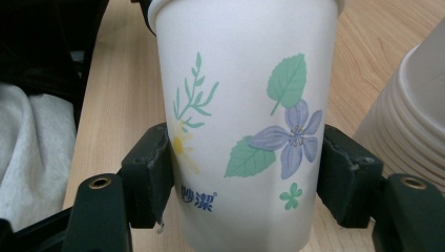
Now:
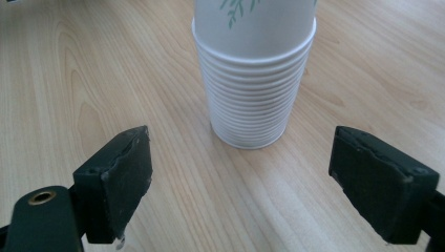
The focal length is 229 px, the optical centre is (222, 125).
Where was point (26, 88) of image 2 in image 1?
[141, 85]
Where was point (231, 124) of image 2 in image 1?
hidden
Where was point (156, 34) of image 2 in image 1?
hidden
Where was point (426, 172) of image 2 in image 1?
on the gripper
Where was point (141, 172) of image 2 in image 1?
on the gripper
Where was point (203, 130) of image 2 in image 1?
hidden
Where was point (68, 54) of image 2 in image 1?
hidden
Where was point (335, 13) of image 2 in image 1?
out of view
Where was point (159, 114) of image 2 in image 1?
hidden
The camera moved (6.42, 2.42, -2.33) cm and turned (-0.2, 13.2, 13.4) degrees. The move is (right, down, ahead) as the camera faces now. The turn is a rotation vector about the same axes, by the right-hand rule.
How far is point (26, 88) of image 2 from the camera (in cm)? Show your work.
Match in image 1: (141, 85)
Lens distortion: small
Without the rotation = (141, 85) rotated by (0.2, -13.2, -13.4) degrees = (67, 108)
Shift in x = 67 - 26 = 41 px
Pixels from centre = 67 - 222 = -155 px
Depth = (focal length × move right - pixels from centre × move ahead) / shift = (229 × 6.42 - (-155) × (-2.33)) / 41 = (1470.18 - 361.15) / 41 = 1109.03 / 41 = 27.0 cm
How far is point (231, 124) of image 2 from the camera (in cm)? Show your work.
Match in image 1: hidden, so can't triangulate
Depth ≈ 17.5 cm
